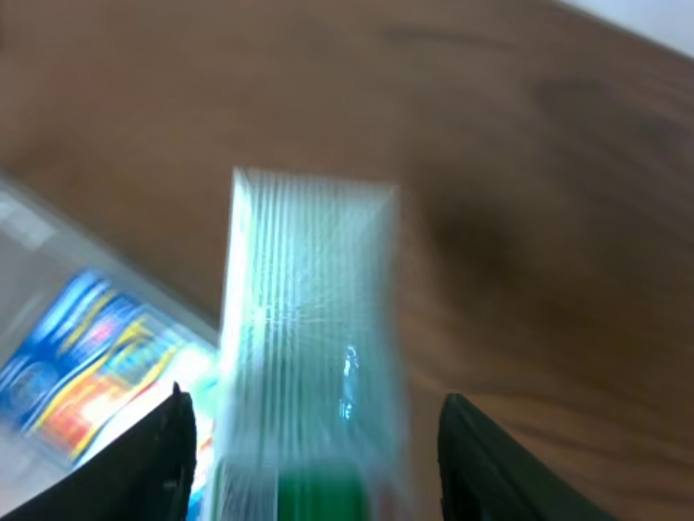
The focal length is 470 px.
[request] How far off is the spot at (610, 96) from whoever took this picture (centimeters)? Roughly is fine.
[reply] 39
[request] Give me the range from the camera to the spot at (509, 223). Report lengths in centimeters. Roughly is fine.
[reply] 36
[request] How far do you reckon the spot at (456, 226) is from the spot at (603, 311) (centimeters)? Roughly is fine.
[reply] 12
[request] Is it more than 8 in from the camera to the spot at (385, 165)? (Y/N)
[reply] Y.
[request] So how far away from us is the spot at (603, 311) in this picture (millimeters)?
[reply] 342
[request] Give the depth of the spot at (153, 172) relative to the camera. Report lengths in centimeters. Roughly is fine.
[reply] 35
